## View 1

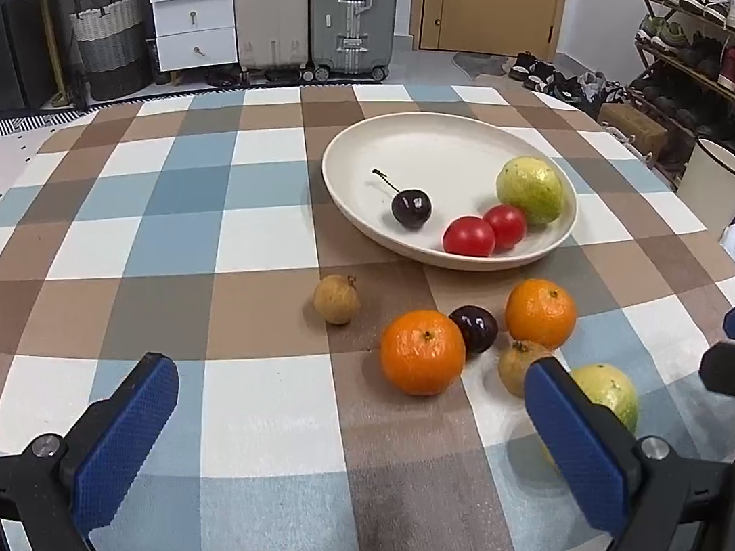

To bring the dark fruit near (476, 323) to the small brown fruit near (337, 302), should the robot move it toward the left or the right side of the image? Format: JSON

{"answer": "left"}

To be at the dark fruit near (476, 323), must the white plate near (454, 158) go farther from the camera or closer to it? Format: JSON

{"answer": "closer"}

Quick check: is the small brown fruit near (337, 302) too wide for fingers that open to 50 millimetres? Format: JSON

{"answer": false}

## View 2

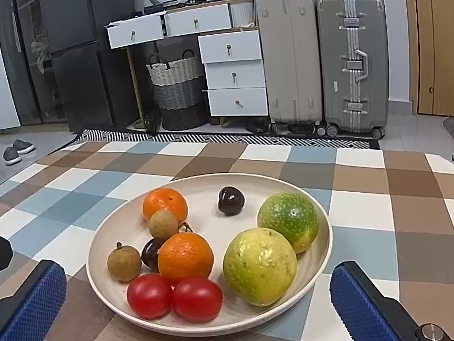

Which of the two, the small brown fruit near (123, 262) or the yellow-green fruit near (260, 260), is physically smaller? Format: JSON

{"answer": "small brown fruit"}

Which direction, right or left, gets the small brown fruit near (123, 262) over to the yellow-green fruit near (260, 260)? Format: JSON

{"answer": "right"}

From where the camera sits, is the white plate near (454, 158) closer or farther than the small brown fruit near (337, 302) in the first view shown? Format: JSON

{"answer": "farther"}

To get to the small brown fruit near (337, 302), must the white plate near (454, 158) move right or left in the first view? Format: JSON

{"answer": "left"}

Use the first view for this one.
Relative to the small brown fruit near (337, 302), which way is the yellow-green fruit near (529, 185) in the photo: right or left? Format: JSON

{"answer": "right"}

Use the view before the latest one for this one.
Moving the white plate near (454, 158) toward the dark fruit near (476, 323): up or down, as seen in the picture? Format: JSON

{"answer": "down"}

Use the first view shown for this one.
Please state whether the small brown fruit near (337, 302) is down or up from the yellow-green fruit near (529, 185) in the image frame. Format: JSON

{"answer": "down"}

